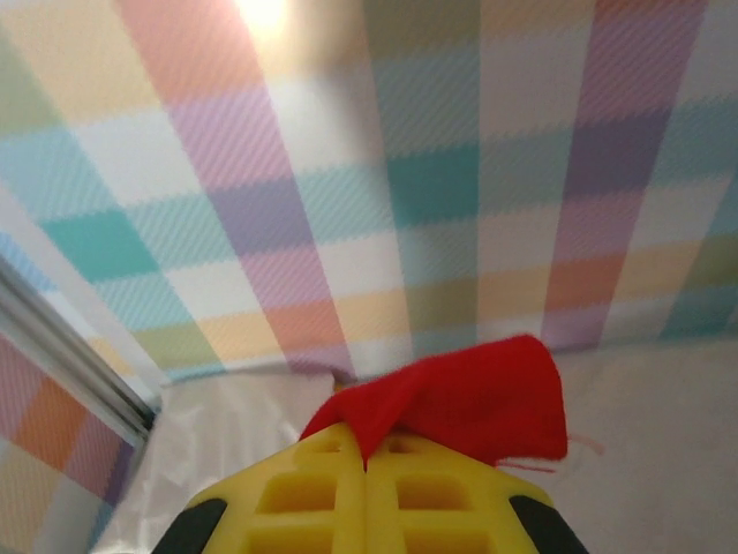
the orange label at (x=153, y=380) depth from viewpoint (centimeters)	Not in this picture.
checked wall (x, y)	(x=461, y=173)
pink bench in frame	0.
